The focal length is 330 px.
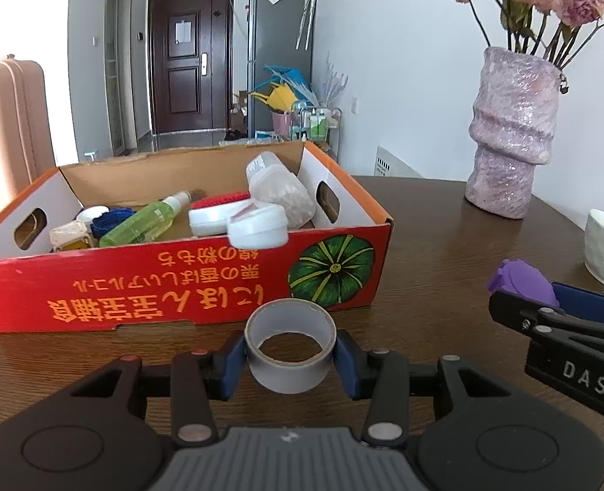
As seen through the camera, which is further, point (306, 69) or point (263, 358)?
point (306, 69)

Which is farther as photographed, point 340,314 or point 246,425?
point 340,314

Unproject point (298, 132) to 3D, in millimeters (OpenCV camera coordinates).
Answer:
(-17, -694, 1920)

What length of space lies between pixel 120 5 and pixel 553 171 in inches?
168.02

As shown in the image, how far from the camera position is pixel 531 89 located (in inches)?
12.26

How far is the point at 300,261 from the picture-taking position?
0.200 m

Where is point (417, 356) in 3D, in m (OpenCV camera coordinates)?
(0.078, 0.073, 0.200)

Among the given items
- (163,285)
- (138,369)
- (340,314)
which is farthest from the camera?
(340,314)

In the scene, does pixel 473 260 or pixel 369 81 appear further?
pixel 369 81

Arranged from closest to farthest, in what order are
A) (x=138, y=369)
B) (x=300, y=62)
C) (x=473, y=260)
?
(x=138, y=369)
(x=473, y=260)
(x=300, y=62)

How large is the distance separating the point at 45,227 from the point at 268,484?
0.355 meters

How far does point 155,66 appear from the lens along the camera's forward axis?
3.682 metres

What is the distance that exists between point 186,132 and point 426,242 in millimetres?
4570

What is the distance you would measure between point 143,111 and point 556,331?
15.287 feet

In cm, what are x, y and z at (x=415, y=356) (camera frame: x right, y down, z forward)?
(7.7, 7.3, 20.0)

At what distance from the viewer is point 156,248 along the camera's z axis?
0.562 ft

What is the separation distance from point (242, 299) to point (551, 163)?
0.652 m

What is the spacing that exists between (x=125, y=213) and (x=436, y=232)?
35.0 centimetres

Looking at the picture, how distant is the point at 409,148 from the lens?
112.5 cm

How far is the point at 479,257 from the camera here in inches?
12.45

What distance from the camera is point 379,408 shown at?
0.223ft

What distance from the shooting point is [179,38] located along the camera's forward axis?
11.647 feet

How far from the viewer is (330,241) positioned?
0.647 ft
